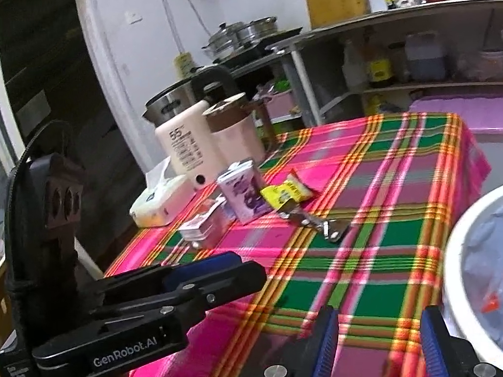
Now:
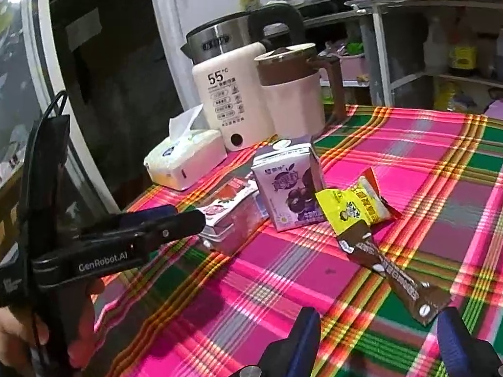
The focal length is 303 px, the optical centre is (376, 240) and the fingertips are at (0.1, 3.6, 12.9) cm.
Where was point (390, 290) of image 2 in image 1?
[315, 233]
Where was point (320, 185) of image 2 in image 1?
[263, 185]
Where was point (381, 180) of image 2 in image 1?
[307, 176]
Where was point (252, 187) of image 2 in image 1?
[220, 200]
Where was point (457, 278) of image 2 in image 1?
[357, 215]
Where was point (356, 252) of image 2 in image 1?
[291, 216]
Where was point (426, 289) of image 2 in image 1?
[334, 223]
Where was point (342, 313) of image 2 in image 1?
[287, 253]
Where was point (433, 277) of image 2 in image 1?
[340, 218]
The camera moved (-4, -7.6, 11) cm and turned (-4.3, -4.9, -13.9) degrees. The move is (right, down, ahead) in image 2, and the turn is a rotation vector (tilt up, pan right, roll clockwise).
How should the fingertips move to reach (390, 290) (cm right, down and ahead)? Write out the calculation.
Match in image 1: (315, 233)
Lens distortion: small
With the camera's turn undone = (315, 233) rotated by (4.3, 4.9, 13.9) degrees = (347, 199)
Shift in y = 199 - 290 = -91 px
Pixels from centre = 199 - 240 = -41 px
Depth = (focal length × move down - pixels from centre × move ahead) / shift = (303 × (-7.6) - (-41) × 11) / (-91) = (-2302.8 - (-451)) / (-91) = -1851.8 / (-91) = 20.3 cm
Right of the camera = (x - centre x) × depth / focal length = (390 - 376) × 20.3 / 303 = 0.9 cm
Down from the camera = (y - centre y) × depth / focal length = (290 - 240) × 20.3 / 303 = 3.3 cm
Offset = (right, down, depth) - fingertips = (0.9, 3.3, 20.3) - (0.1, 3.6, 12.9) = (0.8, -0.3, 7.4) cm
Is that point where the fingertips would close? no
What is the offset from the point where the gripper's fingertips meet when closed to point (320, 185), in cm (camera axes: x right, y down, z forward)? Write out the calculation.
Match in image 1: (263, 185)
Lens distortion: too large to triangulate
Estimated depth ≈ 24.4 cm
Right of the camera ≈ -4.6 cm
Down from the camera ≈ -4.6 cm
Offset = (right, down, depth) - fingertips = (-4.6, -4.6, 24.4) - (0.1, 3.6, 12.9) = (-4.7, -8.2, 11.5) cm
Is that point where the fingertips would close? no
